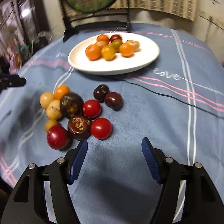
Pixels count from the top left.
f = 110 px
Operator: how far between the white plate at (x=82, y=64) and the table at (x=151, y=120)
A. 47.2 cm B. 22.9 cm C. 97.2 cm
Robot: B.
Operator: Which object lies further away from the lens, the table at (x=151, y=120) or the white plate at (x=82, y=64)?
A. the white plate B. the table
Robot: A.
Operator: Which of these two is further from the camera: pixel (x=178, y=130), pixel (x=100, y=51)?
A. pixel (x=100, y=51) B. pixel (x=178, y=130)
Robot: A.
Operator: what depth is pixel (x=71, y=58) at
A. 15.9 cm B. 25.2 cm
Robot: B.
